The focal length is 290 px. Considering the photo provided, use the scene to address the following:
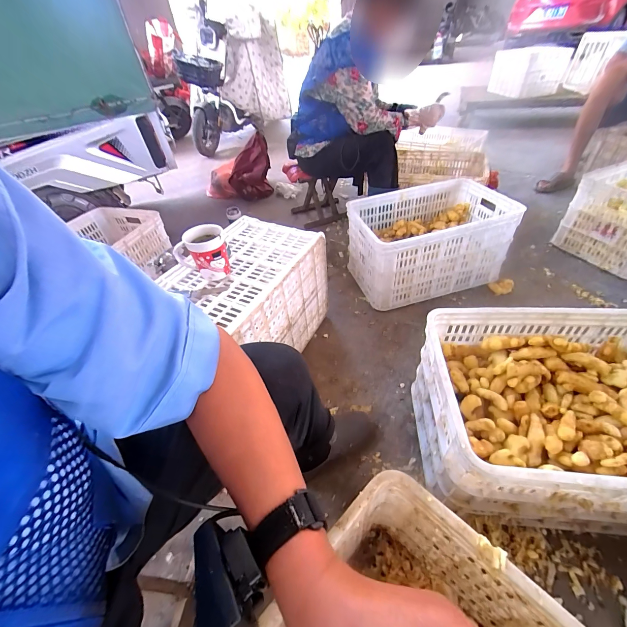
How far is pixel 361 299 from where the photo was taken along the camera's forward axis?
1160 mm

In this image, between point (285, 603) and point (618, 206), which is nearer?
point (285, 603)

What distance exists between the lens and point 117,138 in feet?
3.91

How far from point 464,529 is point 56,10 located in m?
1.69

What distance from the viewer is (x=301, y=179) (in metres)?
1.45

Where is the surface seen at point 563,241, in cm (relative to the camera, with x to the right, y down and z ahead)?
(105.7, -30.4, 124.0)

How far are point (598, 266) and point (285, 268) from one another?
51.89 inches

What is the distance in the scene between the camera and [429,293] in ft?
3.58

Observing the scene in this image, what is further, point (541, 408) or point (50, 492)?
point (541, 408)

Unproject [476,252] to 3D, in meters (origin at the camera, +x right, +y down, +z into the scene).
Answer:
(0.584, -0.218, 1.052)

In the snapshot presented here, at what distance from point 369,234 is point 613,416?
0.73 metres

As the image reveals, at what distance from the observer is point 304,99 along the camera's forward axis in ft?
4.18

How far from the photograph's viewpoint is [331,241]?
5.093 ft

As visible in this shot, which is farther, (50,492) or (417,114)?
(417,114)

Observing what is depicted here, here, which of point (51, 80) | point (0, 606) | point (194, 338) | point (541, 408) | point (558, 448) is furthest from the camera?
point (51, 80)

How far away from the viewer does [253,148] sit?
6.043ft

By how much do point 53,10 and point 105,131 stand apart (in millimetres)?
333

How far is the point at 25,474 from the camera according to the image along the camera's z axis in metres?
0.17

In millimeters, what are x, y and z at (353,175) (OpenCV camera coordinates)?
(182, -621, 1320)

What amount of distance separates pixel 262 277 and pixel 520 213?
2.788ft

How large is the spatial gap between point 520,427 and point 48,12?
5.759ft

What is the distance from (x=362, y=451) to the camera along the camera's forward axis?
72.1 cm

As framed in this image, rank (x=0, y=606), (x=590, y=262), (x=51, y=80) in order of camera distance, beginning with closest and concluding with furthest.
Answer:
(x=0, y=606) < (x=51, y=80) < (x=590, y=262)
